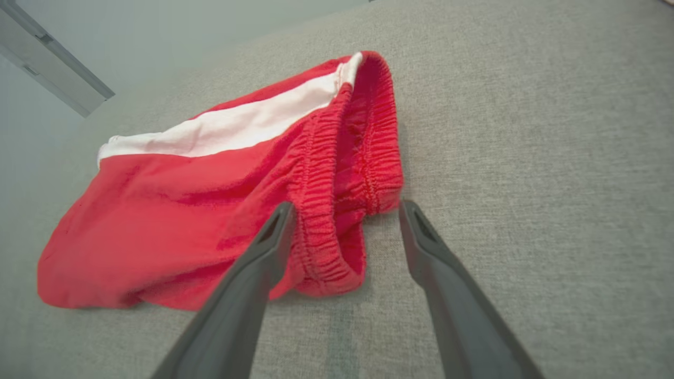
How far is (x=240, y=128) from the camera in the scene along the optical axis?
192 millimetres

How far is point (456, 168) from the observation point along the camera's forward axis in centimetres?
14.4

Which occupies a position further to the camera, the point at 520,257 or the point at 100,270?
the point at 100,270

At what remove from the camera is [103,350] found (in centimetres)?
17.3

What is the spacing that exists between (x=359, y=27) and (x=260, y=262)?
282mm

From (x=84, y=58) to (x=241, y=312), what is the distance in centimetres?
121.9

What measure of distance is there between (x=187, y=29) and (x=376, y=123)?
83.1 cm

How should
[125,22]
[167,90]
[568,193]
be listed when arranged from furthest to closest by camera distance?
[125,22] → [167,90] → [568,193]

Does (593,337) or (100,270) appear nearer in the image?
(593,337)

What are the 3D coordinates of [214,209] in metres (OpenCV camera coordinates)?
(-0.080, 0.013, 0.169)

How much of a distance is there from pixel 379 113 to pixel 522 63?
0.111 meters

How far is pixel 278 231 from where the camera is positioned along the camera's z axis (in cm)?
9.0

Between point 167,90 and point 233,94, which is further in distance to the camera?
point 167,90

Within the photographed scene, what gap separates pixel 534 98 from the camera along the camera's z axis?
15.1 centimetres

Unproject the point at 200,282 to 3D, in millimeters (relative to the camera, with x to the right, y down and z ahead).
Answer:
(-81, 55, 152)

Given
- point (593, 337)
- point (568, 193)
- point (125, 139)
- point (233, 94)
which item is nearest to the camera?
point (593, 337)

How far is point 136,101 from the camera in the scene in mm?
393

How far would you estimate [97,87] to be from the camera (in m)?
0.909

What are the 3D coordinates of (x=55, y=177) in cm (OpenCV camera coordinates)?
(-40.0, -1.7, 34.9)

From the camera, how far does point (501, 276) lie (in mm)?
113

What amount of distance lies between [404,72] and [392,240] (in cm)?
13.5

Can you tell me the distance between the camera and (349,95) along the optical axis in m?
0.131

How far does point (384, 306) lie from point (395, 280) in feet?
0.043
